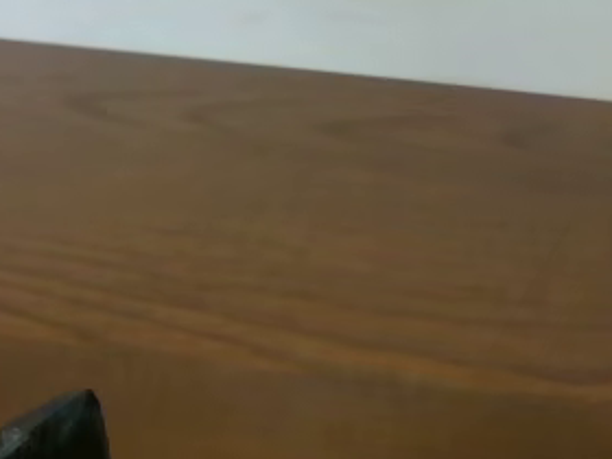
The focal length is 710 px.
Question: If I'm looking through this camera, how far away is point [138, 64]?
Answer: 25.3 inches

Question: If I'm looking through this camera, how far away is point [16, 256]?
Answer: 16.5 inches

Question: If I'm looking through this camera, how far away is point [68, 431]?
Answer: 3.8 inches

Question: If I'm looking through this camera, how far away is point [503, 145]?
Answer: 19.9 inches

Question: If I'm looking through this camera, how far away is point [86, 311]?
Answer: 14.9 inches

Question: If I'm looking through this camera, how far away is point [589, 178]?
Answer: 18.3 inches

